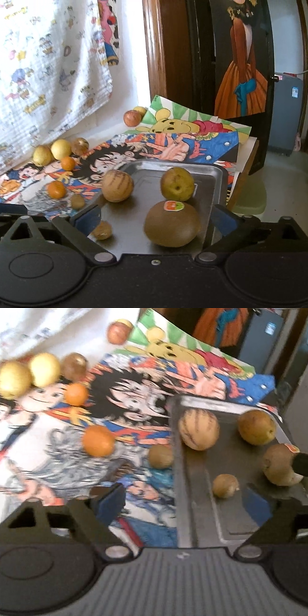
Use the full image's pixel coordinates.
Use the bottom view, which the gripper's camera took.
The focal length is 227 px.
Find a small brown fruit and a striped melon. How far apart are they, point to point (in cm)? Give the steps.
Small brown fruit: at (224, 486), depth ~ 23.2 cm
Striped melon: at (198, 429), depth ~ 26.8 cm
Gap across the image ~ 6.6 cm
Depth gap = 26.8 - 23.2 = 3.6 cm
Total distance = sqrt(gap across the image**2 + depth gap**2) = sqrt(6.6**2 + 3.6**2) = 7.5 cm
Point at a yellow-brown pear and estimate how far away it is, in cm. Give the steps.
Pixel: (256, 427)
Edge pixels: (256, 409), (258, 446)
Apparent size = sqrt((258 - 256)**2 + (446 - 409)**2) = 37 px
Actual size ~ 5.3 cm
Distance from the camera = focal length * actual size / apparent size = 227 * 5.3 / 37 = 32.5 cm
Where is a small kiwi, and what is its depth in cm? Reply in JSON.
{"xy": [160, 456], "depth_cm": 23.9}
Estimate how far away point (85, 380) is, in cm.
35.6
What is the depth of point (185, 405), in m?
0.375
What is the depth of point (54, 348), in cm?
39.6
